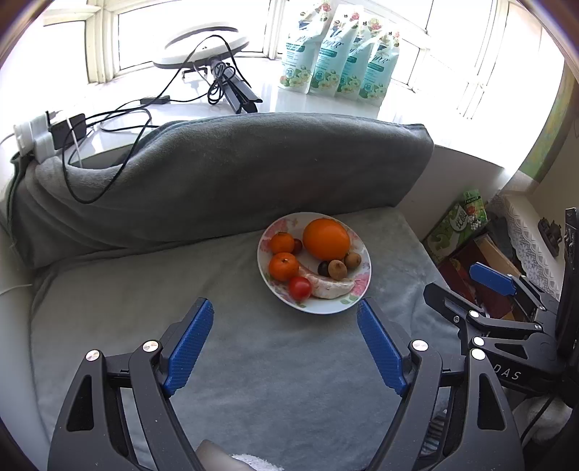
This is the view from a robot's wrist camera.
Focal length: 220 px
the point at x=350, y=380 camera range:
25.0 centimeters.
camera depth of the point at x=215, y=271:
32.5 centimeters.
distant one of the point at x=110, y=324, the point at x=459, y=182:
The point at x=459, y=182.
